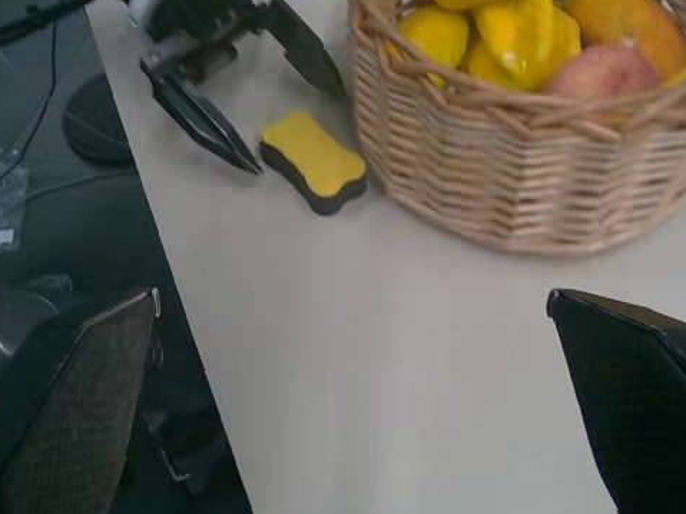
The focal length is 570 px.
**Of the two, the point at (576, 47) and the point at (417, 456), which is closest to the camera?**
the point at (417, 456)

**How far is the point at (414, 255) from where the picture was taken? [cm]**
31.4 centimetres

**camera to the point at (570, 261) distance pls
[cm]**
29.2 centimetres

**How far is the point at (388, 367) from where the picture was taken? [cm]**
28.2 centimetres

**What's the camera's distance to the point at (301, 342)? [cm]**
29.3 centimetres

